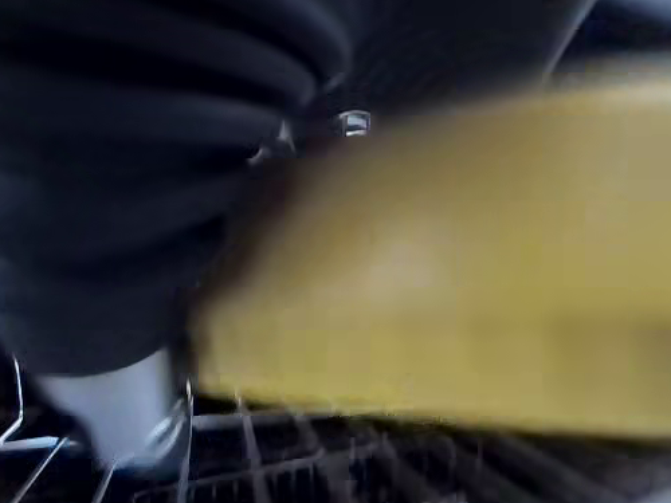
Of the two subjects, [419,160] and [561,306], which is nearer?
[561,306]

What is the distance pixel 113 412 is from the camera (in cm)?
8.1

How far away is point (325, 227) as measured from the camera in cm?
8.0

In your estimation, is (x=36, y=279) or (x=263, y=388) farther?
(x=263, y=388)

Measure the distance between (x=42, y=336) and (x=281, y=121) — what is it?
0.167 ft

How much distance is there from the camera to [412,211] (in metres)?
0.078

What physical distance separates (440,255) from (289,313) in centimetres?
2.9

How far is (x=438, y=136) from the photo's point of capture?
8.3 centimetres

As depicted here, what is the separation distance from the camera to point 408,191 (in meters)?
0.080

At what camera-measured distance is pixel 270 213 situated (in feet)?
0.268

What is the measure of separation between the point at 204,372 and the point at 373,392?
0.035 metres

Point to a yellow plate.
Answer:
(505,252)

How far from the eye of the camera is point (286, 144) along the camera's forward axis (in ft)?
0.291

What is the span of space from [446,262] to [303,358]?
0.031 m

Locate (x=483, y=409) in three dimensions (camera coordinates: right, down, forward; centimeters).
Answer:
(2.5, 2.6, 6.7)

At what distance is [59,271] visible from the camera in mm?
58

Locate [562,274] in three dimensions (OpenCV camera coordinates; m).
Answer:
(0.035, 0.004, 0.064)
